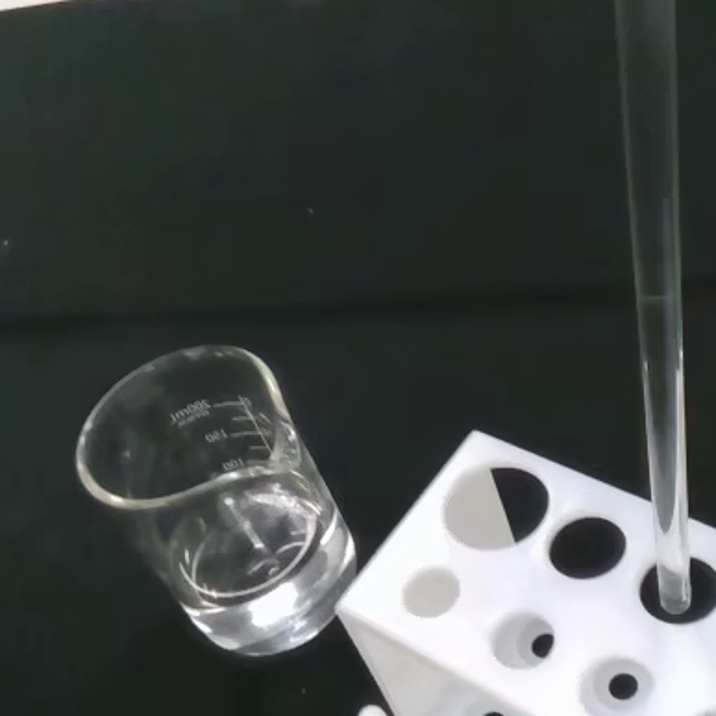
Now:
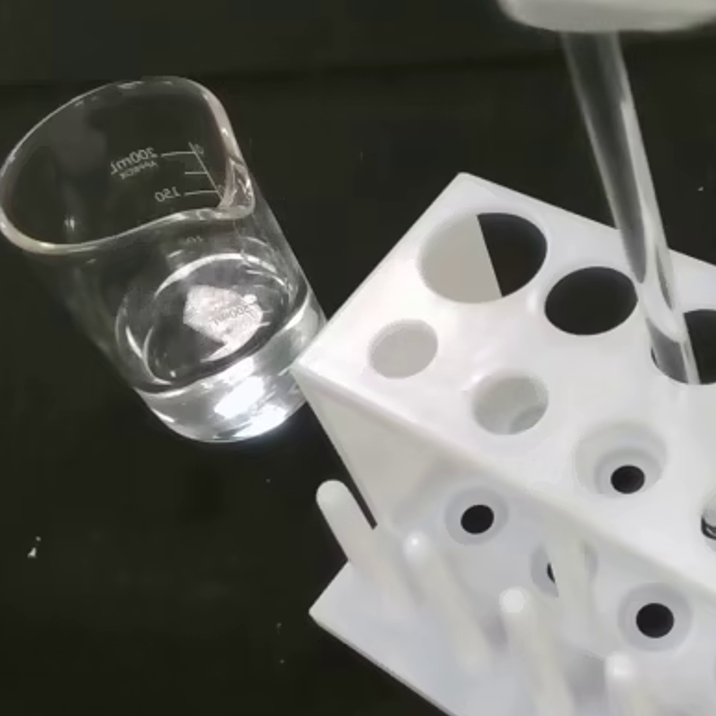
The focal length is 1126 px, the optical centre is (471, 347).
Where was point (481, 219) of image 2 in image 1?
[494, 471]
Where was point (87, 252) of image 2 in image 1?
[159, 507]
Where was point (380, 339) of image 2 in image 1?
[411, 582]
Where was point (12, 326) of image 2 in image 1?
[67, 545]
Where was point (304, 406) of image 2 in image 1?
[335, 623]
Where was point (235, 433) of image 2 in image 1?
[273, 647]
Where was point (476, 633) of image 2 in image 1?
out of view
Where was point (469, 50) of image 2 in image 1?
[469, 286]
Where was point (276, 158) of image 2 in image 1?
[302, 385]
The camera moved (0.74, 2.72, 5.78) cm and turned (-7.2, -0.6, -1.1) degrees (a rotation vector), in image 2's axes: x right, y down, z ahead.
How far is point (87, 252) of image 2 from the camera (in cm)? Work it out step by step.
Same point in image 1: (159, 507)
Lens distortion: small
Corrected for the turn = (159, 507) rotated by (7.2, 0.6, 1.1) degrees = (173, 358)
Parallax in y = 358 − 252 = 106 px
Pixels from centre = 358 − 347 = 11 px
Depth = (focal length × move down − pixels from centre × move ahead) ÷ parallax = (1126 × 2.72 − 11 × 5.78) ÷ 106 = (3062.72 − 63.58) ÷ 106 = 2999.14 ÷ 106 = 28.3 cm
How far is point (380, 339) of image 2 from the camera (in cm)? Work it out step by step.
Same point in image 1: (411, 582)
Lens distortion: small
Corrected for the turn = (411, 582) rotated by (7.2, 0.6, 1.1) degrees = (421, 436)
Parallax in y = 436 − 339 = 97 px
Pixels from centre = 436 − 347 = 89 px
Depth = (focal length × move down − pixels from centre × move ahead) ÷ parallax = (1126 × 2.72 − 89 × 5.78) ÷ 97 = (3062.72 − 514.42) ÷ 97 = 2548.3 ÷ 97 = 26.3 cm
